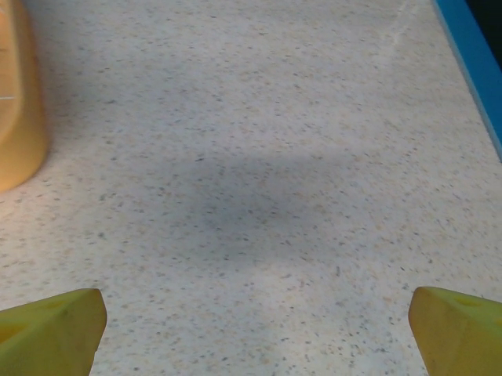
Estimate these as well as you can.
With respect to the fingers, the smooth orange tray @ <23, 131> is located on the left.
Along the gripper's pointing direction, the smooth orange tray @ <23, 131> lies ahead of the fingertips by 14 centimeters.
